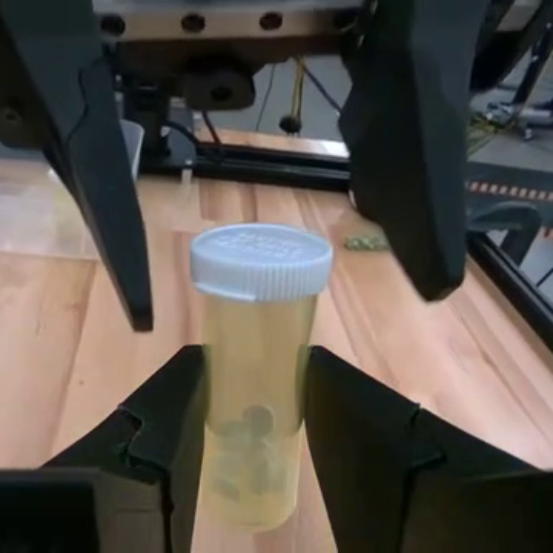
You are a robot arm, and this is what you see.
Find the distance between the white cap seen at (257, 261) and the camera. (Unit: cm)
Close to 8.7 cm.
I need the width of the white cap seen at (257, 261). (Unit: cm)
Just about 2.6 cm.
